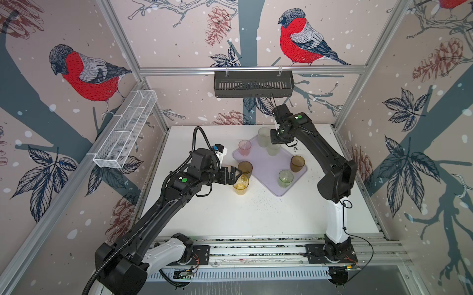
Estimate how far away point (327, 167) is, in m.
0.538
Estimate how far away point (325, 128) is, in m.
1.219
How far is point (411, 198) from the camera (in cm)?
70.4
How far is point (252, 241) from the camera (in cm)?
79.8
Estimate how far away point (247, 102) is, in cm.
113.5
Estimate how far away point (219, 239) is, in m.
0.808
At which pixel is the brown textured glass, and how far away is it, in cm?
(297, 162), 99.6 cm
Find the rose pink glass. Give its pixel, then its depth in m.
(244, 146), 1.082 m
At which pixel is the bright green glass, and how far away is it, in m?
(285, 178), 0.963 m
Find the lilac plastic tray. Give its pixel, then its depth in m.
(266, 165), 1.005 m
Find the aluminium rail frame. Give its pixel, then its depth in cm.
(371, 250), 69.2 cm
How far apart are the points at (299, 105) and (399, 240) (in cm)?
83.0
